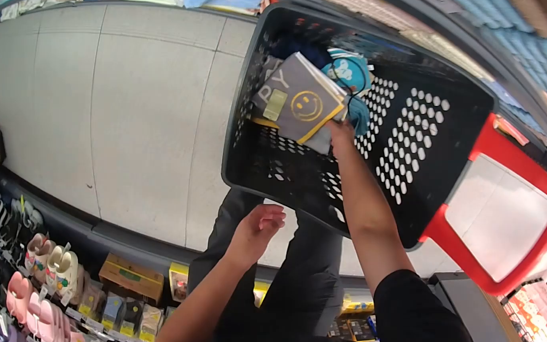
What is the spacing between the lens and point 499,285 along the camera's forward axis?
23.5 centimetres

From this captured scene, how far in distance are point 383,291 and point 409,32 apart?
49.1 centimetres

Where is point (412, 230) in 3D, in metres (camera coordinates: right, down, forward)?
(0.304, 0.133, 0.466)

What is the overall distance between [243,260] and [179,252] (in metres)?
1.313

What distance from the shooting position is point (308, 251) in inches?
23.09

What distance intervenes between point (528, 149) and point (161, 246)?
2.257 metres

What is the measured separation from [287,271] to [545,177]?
589 millimetres

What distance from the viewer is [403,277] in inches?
10.88

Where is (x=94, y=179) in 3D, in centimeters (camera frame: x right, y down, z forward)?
(-110.7, 4.1, 120.2)

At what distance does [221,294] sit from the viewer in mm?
353

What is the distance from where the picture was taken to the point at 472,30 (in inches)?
7.56

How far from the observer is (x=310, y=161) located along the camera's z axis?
2.463 ft

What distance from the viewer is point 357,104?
2.365ft

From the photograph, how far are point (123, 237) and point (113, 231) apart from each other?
8.8cm

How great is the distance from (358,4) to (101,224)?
183.5 cm

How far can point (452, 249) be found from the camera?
14.20 inches

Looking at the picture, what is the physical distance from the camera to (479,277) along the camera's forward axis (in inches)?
10.89

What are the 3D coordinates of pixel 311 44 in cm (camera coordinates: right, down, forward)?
(9.9, -38.1, 65.9)
